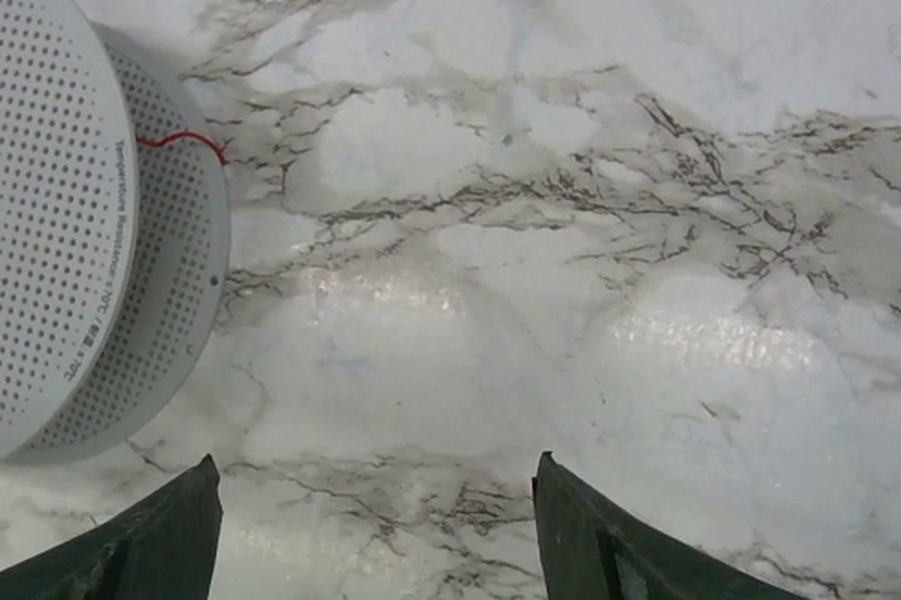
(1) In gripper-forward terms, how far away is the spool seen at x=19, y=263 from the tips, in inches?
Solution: 4.3 inches
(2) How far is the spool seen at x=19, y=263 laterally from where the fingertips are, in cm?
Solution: 12.4 centimeters left
